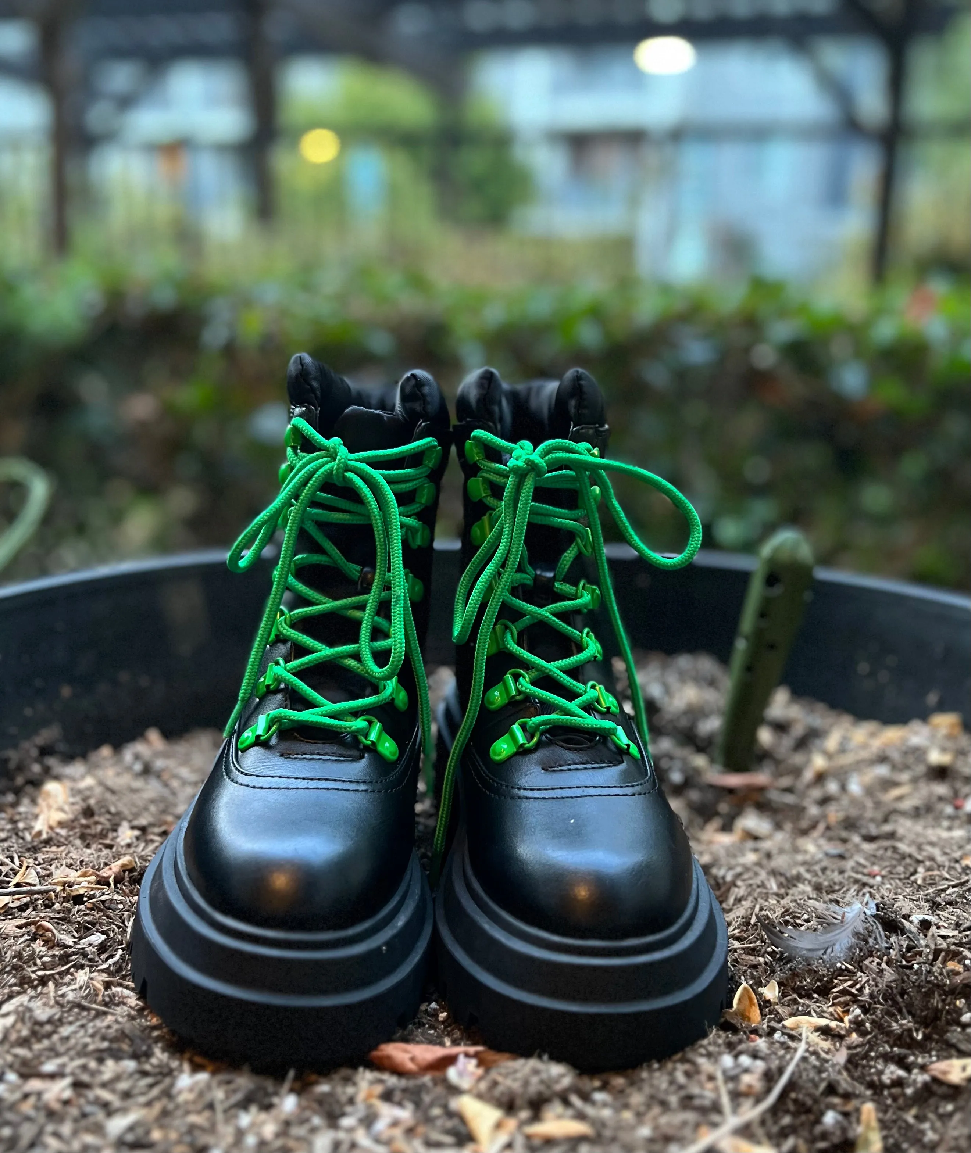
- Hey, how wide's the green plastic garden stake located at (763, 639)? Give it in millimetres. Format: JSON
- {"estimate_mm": 30}
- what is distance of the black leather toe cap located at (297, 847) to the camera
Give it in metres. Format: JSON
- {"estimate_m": 0.543}
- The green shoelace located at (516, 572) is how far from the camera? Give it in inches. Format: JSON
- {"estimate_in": 25.2}
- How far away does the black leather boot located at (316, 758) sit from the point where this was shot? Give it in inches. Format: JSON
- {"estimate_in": 22.9}
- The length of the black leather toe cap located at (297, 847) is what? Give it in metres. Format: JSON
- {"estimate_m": 0.085}
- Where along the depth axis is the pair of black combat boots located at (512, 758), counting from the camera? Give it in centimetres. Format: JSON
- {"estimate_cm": 59.7}
